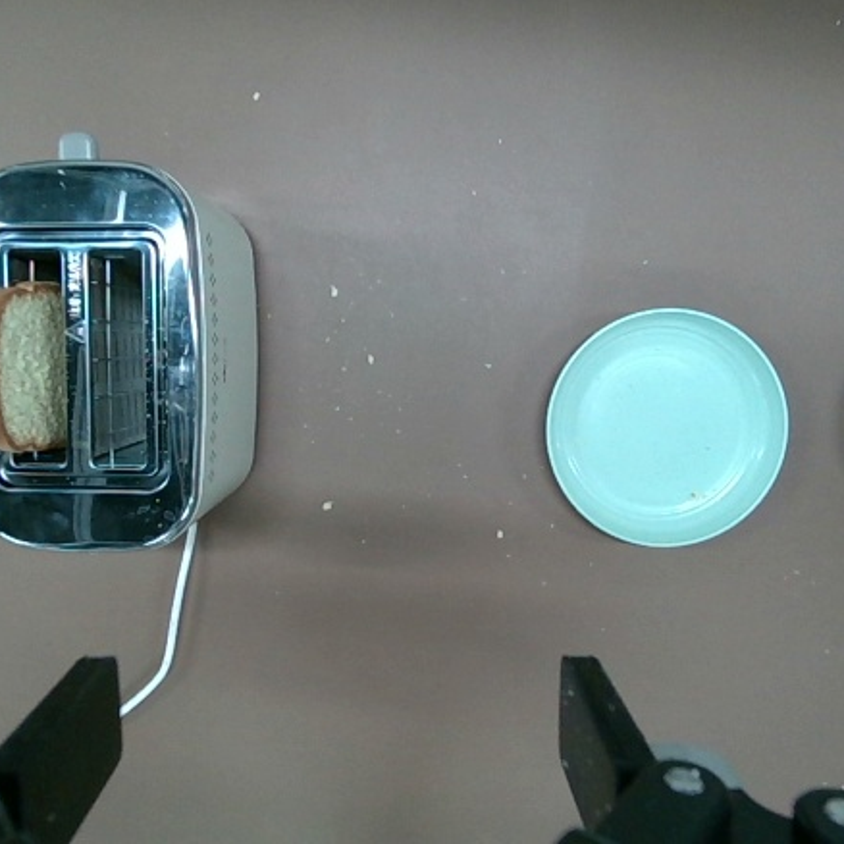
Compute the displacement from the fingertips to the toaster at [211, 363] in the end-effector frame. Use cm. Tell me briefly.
10.8 cm left, 5.1 cm up and 33.2 cm forward, gripper frame.
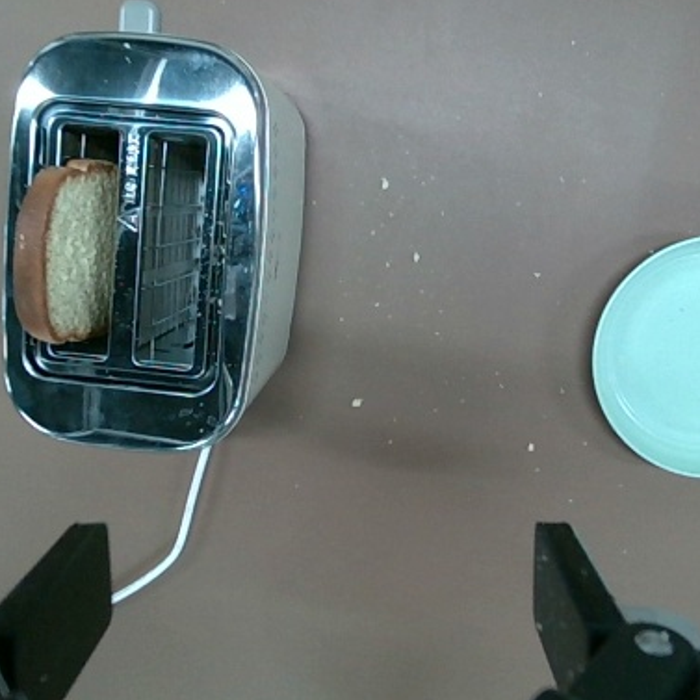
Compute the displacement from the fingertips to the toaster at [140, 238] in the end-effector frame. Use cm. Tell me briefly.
12.5 cm left, 5.6 cm up and 26.3 cm forward, gripper frame.
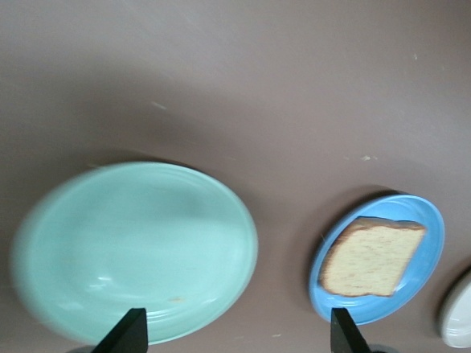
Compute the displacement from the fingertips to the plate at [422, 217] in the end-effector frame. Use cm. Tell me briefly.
22.1 cm right, 1.4 cm up and 24.0 cm forward, gripper frame.
